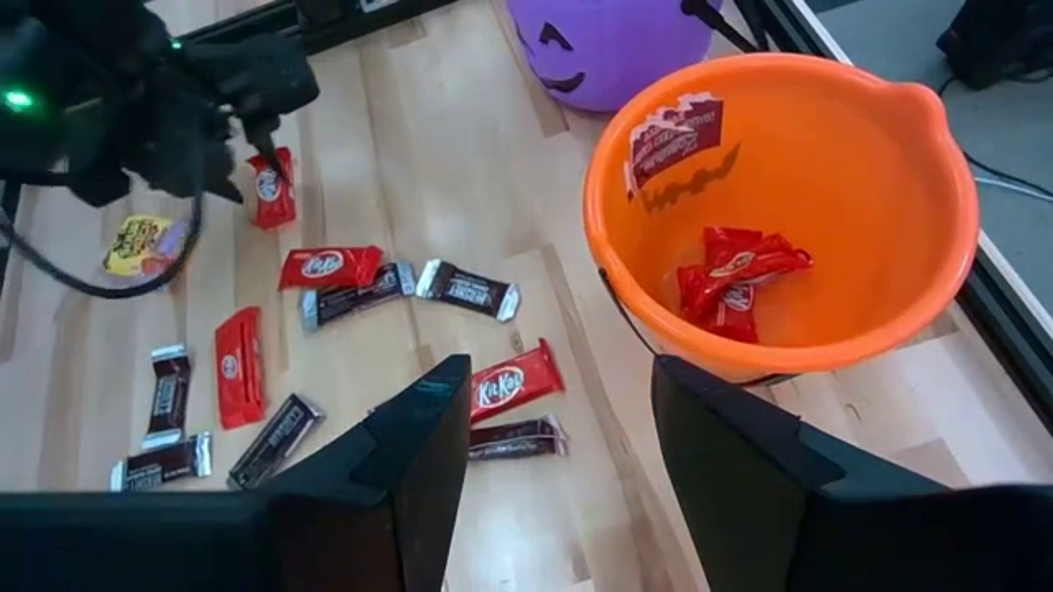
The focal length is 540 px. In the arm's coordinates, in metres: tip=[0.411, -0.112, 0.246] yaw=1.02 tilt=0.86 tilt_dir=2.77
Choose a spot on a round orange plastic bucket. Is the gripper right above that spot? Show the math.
Round orange plastic bucket: pixel (813, 155)
Where the gripper would land: (623, 507)
Offset right in the picture ~ 0.125 m
Offset up in the picture ~ 0.172 m
Picture right, in the arm's axes = (cos(yaw), sin(yaw)) = (cos(1.02), sin(1.02)) = (0.523, 0.852)
Picture up, in the arm's axes = (-sin(yaw), cos(yaw)) = (-0.852, 0.523)
Move = offset right * picture right + offset up * picture up = 0.125 * (0.523, 0.852) + 0.172 * (-0.852, 0.523) = (-0.081, 0.196) m
New position = tip + move = (0.411, -0.112) + (-0.081, 0.196) = (0.330, 0.084) m
Distance to move = sqrt((-0.081)**2 + 0.196**2) = 0.212 m
Lined up (within 0.02 m)? 0.212 >= 0.02, so no
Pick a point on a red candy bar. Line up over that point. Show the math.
Red candy bar: pixel (517, 380)
Where the gripper would land: (623, 507)
Offset right in the picture ~ -0.062 m
Offset up in the picture ~ 0.079 m
Picture right, in the arm's axes = (cos(yaw), sin(yaw)) = (cos(1.02), sin(1.02)) = (0.523, 0.852)
Picture up, in the arm's axes = (-sin(yaw), cos(yaw)) = (-0.852, 0.523)
Move = offset right * picture right + offset up * picture up = -0.062 * (0.523, 0.852) + 0.079 * (-0.852, 0.523) = (-0.100, -0.012) m
New position = tip + move = (0.411, -0.112) + (-0.100, -0.012) = (0.311, -0.124) m
Distance to move = sqrt((-0.100)**2 + (-0.012)**2) = 0.101 m
Already lined up (within 0.02 m)? 0.101 >= 0.02, so no
